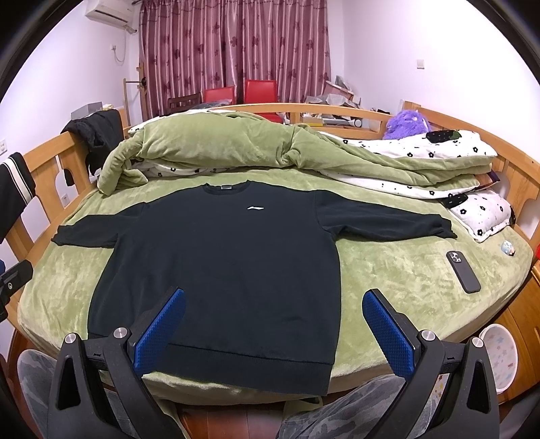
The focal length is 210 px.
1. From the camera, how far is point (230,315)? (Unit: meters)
0.333 meters
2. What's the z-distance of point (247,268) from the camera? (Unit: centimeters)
42.2 centimeters
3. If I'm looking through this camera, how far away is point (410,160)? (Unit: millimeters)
689 millimeters
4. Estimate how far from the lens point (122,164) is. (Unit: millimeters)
712 millimeters
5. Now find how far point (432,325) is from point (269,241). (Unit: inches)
16.2 inches
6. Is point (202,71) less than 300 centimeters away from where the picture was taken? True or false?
true
